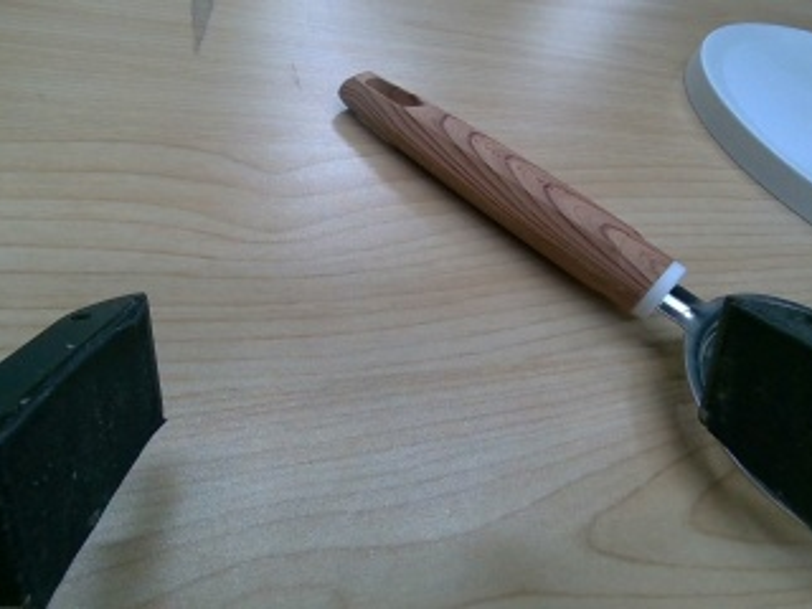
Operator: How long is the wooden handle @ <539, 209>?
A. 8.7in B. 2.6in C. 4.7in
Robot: C.
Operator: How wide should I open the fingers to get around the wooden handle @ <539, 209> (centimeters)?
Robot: 1.9cm
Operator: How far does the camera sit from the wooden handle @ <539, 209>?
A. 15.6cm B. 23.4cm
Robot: A.
